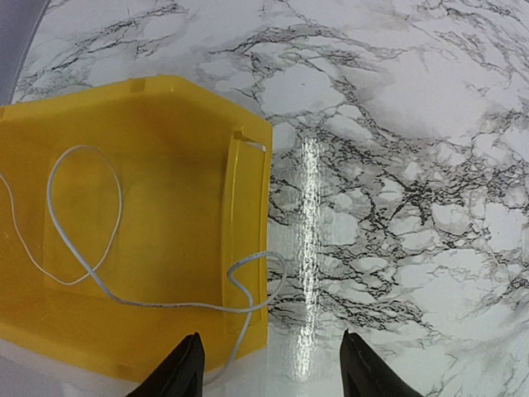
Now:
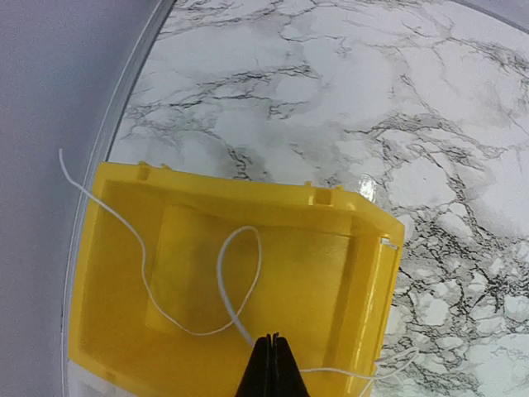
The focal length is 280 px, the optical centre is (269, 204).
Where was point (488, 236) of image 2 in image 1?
[395, 137]
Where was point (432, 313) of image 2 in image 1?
[337, 229]
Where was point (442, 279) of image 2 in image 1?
[342, 189]
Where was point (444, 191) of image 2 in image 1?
[329, 94]
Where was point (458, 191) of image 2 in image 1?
[347, 93]
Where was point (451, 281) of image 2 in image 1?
[355, 191]
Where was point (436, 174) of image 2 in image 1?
[316, 78]
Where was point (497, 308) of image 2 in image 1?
[423, 219]
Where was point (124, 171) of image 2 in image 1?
out of view
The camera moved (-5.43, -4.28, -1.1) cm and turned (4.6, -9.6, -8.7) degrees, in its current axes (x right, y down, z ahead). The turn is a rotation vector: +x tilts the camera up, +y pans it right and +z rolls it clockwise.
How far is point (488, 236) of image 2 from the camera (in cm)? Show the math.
In image 1: (395, 137)
Lens distortion: too large to triangulate
Depth ≈ 17.8 cm
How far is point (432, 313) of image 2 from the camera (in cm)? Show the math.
In image 1: (337, 229)
Lens distortion: too large to triangulate
Depth ≈ 17.4 cm
